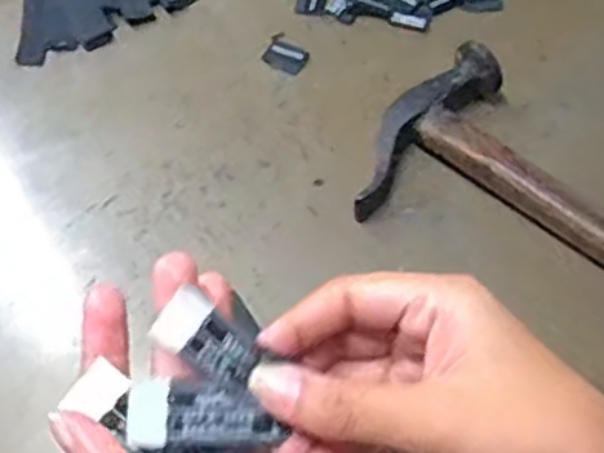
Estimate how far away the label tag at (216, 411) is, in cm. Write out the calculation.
Opposite edges: (125, 424), (286, 430)
True size: about 5.0 cm
Size in the image = sqrt((286 - 125)^2 + (430 - 424)^2) = 161 px
Focal length: about 840 px
Depth = focal length * true size / size in the image = 840 * 5.0 / 161 = 26.1 cm
